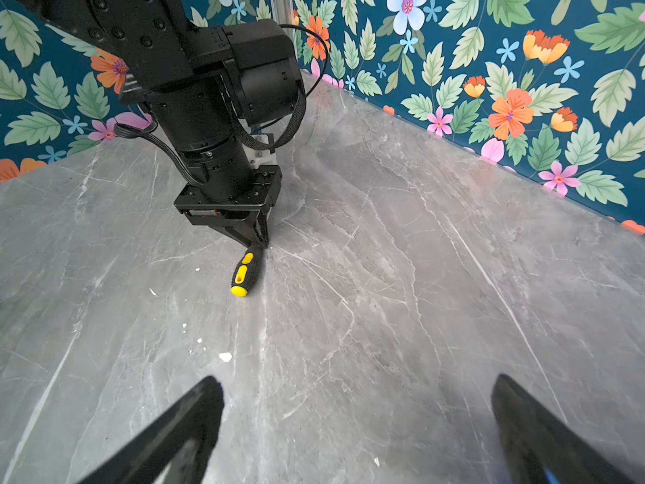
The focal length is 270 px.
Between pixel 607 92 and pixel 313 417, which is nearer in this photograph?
pixel 313 417

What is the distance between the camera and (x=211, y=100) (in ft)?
0.740

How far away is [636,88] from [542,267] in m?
0.258

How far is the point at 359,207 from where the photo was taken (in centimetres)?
42.1

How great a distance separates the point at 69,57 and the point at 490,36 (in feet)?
2.319

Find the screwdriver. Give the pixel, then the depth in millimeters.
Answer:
(243, 273), 334 millimeters

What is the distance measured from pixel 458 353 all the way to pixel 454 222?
18.8cm

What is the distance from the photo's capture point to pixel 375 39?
1.790 ft

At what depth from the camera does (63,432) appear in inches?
10.96

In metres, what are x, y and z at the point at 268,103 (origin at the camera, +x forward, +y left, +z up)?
(0.229, 0.043, 0.109)

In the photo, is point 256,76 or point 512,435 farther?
point 256,76

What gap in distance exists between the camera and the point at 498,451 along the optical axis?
0.235 m

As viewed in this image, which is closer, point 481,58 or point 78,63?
point 481,58

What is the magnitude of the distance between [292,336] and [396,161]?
13.38 inches

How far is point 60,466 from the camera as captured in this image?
0.264 metres

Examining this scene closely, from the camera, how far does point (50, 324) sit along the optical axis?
0.342 metres

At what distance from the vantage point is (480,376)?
27.1 cm

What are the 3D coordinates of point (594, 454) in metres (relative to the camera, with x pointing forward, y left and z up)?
(0.056, -0.062, -0.045)
